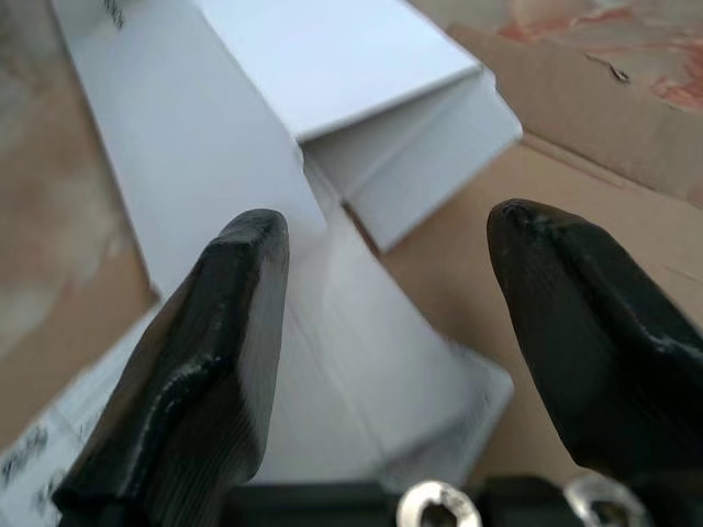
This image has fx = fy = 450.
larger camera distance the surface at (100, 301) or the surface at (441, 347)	the surface at (100, 301)
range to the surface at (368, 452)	9.1 cm
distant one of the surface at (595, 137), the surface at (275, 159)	the surface at (595, 137)
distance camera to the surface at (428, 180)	11.8 cm
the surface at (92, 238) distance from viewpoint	14.4 cm
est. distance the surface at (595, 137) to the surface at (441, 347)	10.0 cm
